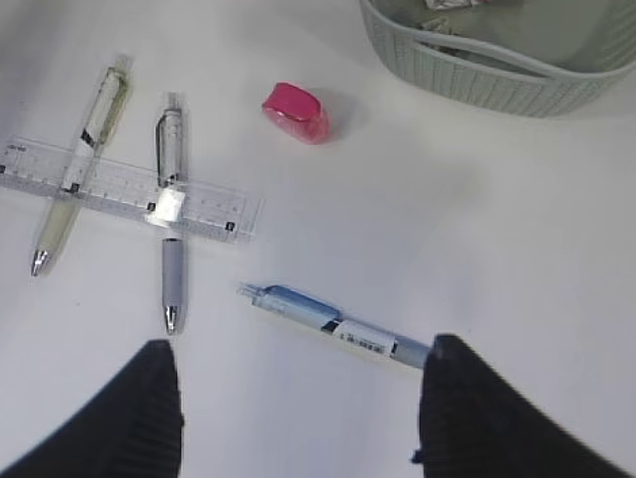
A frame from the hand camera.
What is the depth value of point <455, 466>?
[A] 10.1 cm
[B] 4.7 cm
[A] 10.1 cm
How far is point <500, 310> from where the picture was taken?
[A] 37.6 cm
[B] 17.2 cm
[A] 37.6 cm
Okay, how far behind point <114, 406> does point <104, 0> sit?
[A] 34.6 cm
[B] 60.6 cm
[A] 34.6 cm
Could you estimate how far point <260, 168> is from the camera?
[A] 66.2 cm
[B] 40.5 cm
[B] 40.5 cm
Depth to point <389, 168>, please.
[A] 39.8 cm
[B] 20.1 cm
[A] 39.8 cm
What is the depth value of point <328, 335>?
[A] 22.3 cm
[B] 38.1 cm
[B] 38.1 cm
Give me the direct distance from point <328, 335> to point <260, 168>.
[A] 18.4 cm
[B] 10.9 cm
[B] 10.9 cm
